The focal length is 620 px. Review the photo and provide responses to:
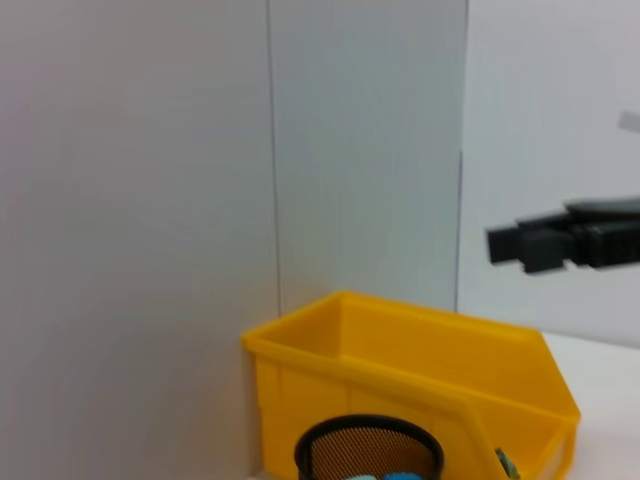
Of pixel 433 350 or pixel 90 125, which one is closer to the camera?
pixel 90 125

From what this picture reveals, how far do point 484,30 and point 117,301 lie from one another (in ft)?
1.91

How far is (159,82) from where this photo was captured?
37.2cm

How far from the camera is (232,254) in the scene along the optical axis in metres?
0.45

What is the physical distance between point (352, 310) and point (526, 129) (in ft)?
1.18

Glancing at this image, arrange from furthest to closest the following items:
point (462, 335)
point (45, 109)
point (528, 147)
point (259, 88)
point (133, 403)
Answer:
1. point (528, 147)
2. point (462, 335)
3. point (259, 88)
4. point (133, 403)
5. point (45, 109)

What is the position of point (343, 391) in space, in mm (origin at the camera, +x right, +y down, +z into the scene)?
(16, 104, 426)

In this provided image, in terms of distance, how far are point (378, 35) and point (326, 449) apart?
38.8 centimetres

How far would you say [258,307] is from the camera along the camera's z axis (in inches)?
18.98

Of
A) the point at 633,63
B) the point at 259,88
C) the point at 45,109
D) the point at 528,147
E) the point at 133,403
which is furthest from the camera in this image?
the point at 528,147

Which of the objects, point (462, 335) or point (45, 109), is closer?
point (45, 109)

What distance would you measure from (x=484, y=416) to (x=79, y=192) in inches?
13.86

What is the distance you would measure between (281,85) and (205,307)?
0.18 meters

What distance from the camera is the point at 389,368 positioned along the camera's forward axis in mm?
551

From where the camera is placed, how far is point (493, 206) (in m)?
0.81

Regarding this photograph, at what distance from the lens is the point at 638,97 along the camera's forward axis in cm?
69.7

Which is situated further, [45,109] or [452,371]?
[452,371]

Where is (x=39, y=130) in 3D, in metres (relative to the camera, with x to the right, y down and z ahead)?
(-0.139, -0.055, 0.311)

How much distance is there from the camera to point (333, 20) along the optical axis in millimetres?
521

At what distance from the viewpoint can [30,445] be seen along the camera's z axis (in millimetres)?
329

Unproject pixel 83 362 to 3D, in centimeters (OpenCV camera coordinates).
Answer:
(-13.3, 6.9, 35.1)

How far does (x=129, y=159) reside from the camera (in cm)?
36.0

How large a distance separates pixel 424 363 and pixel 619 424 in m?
0.20
